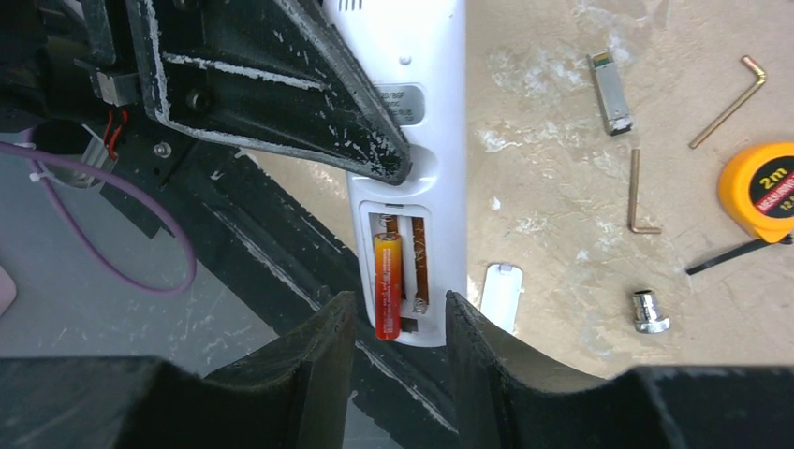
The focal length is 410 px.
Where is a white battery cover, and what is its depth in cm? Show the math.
Pixel: (502, 295)
Opposite edges: (483, 293), (518, 300)
Apparent span = sqrt((518 - 483)^2 + (300 - 293)^2) = 36 px
Actual span ≈ 2.9 cm
Distance from the camera = focal length * actual span / apparent span = 410 * 2.9 / 36 = 33.0 cm
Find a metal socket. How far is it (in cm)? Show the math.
Pixel: (648, 312)
Opposite edges: (649, 290), (653, 333)
Apparent span = sqrt((653 - 649)^2 + (333 - 290)^2) = 43 px
Actual span ≈ 3.1 cm
Distance from the camera = focal length * actual span / apparent span = 410 * 3.1 / 43 = 29.6 cm
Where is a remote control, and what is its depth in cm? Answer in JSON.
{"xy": [416, 56], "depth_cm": 11.6}
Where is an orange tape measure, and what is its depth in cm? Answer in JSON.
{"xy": [758, 187], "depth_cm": 26.0}
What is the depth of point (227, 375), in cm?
6.9
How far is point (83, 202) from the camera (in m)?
0.380
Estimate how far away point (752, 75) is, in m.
0.265
